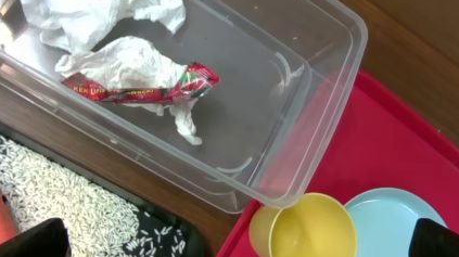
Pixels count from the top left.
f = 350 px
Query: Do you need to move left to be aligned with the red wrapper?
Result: yes
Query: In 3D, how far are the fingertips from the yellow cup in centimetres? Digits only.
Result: 24.8
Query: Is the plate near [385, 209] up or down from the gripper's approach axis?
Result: down
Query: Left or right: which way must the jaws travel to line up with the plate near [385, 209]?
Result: right
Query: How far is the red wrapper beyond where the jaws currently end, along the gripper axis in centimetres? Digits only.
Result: 21.3
